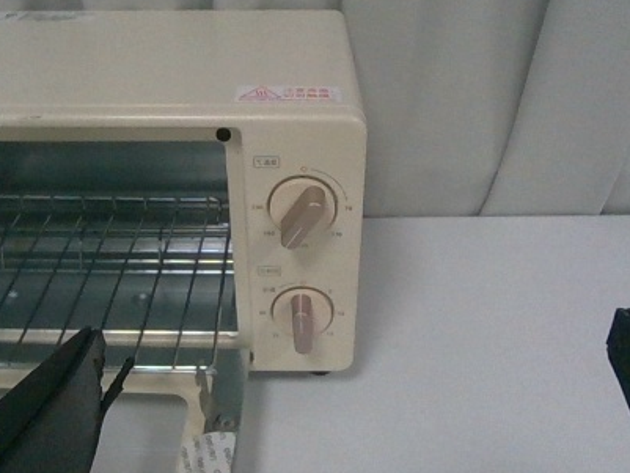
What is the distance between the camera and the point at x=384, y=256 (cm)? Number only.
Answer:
55.5
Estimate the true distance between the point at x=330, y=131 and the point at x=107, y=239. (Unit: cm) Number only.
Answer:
23.9
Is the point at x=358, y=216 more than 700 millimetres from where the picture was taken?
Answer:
No.
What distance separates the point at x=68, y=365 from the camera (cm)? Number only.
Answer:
8.7
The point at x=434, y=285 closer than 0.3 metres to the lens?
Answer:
No.
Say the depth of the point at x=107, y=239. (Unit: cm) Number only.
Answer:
47.3
